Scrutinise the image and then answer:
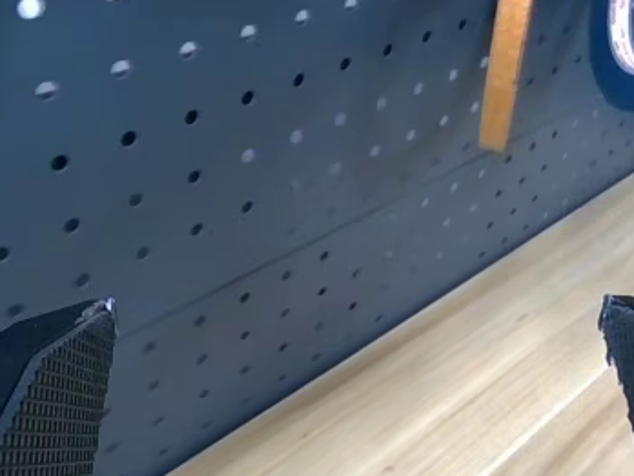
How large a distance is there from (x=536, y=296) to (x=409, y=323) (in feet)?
0.300

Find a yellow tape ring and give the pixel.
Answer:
(516, 8)

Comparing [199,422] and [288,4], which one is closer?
[288,4]

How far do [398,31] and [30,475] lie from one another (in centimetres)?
24.9

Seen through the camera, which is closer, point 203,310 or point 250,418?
point 203,310

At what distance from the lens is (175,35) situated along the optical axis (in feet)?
0.710

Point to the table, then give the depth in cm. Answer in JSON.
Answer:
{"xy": [487, 436], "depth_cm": 37.6}

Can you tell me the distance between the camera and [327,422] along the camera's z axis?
37.3cm

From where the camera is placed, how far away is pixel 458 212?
0.416m

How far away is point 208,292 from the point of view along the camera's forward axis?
0.294 m

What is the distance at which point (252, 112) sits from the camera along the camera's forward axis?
0.255 metres

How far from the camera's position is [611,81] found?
362 mm

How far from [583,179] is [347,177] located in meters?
0.276

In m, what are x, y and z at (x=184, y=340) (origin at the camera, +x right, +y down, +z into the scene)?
(-0.056, 0.043, 0.302)

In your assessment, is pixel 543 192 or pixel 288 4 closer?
pixel 288 4

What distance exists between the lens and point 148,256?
0.257 m

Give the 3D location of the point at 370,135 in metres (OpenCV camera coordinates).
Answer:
(0.023, -0.044, 0.313)

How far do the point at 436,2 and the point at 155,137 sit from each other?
13.5 cm

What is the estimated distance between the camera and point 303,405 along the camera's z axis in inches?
14.94
